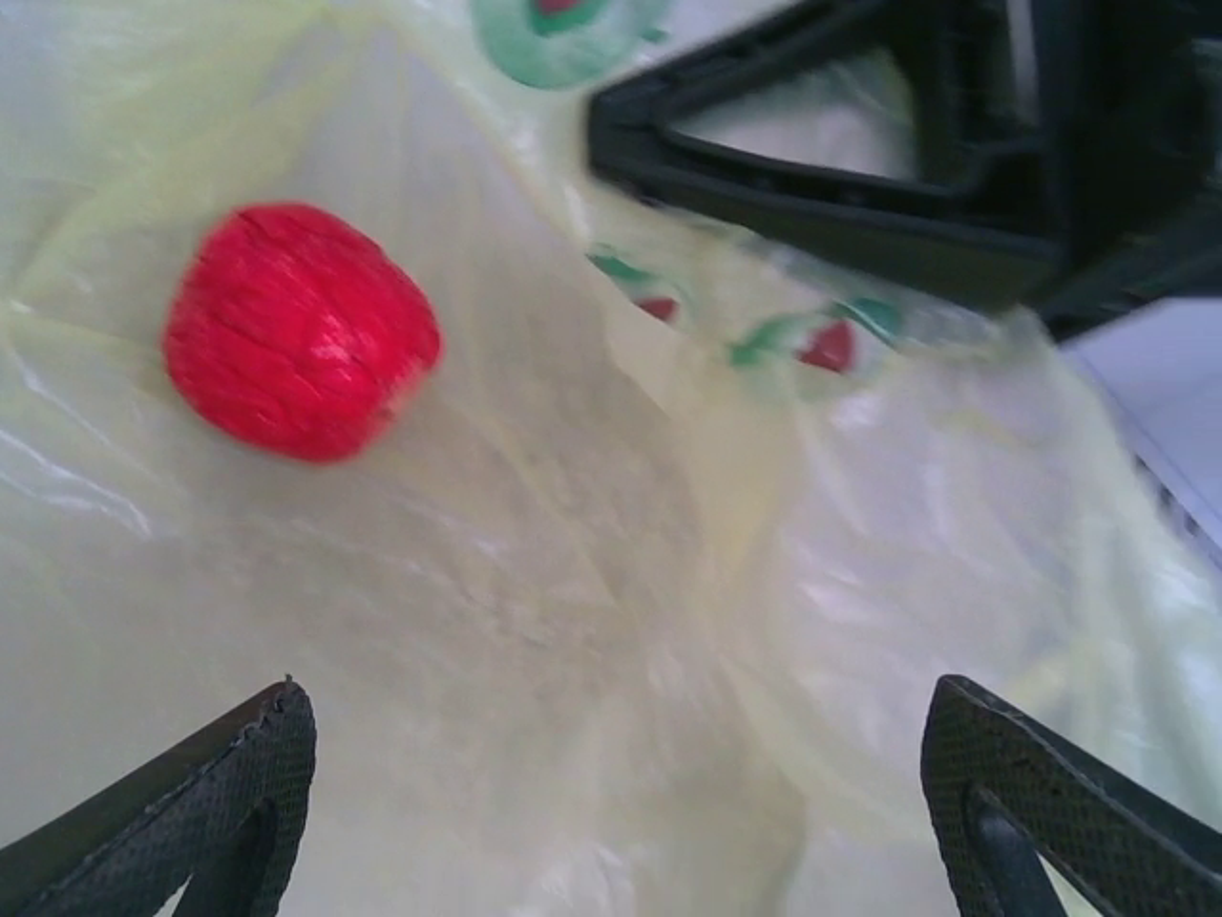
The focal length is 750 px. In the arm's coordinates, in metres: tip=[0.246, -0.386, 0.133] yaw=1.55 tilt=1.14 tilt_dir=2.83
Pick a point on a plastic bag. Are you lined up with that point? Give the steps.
Plastic bag: at (573, 631)
Going straight down, the gripper lands at: (354, 826)
Gap right in the picture ≈ 0.059 m
Gap up in the picture ≈ 0.062 m
Picture right, in the arm's axes = (cos(yaw), sin(yaw)) = (cos(1.55), sin(1.55)) = (0.021, 1.000)
Picture up, in the arm's axes = (-sin(yaw), cos(yaw)) = (-1.000, 0.021)
Move = gap right × picture right + gap up × picture up = 0.059 × (0.021, 1.000) + 0.062 × (-1.000, 0.021) = (-0.061, 0.060) m
New position = tip + move = (0.246, -0.386) + (-0.061, 0.060) = (0.185, -0.326) m
Length of the move = √((-0.061)² + 0.060²) = 0.086 m
Lined up (within 0.02 m)? 0.086 ≥ 0.02, so no
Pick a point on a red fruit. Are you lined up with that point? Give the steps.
Red fruit: at (296, 329)
Going straight down, the gripper lands at: (354, 826)
Gap right in the picture ≈ -0.047 m
Gap up in the picture ≈ 0.102 m
Picture right, in the arm's axes = (cos(yaw), sin(yaw)) = (cos(1.55), sin(1.55)) = (0.021, 1.000)
Picture up, in the arm's axes = (-sin(yaw), cos(yaw)) = (-1.000, 0.021)
Move = gap right × picture right + gap up × picture up = -0.047 × (0.021, 1.000) + 0.102 × (-1.000, 0.021) = (-0.103, -0.045) m
New position = tip + move = (0.246, -0.386) + (-0.103, -0.045) = (0.143, -0.431) m
Length of the move = √((-0.103)² + (-0.045)²) = 0.112 m
Lined up (within 0.02 m)? 0.112 ≥ 0.02, so no
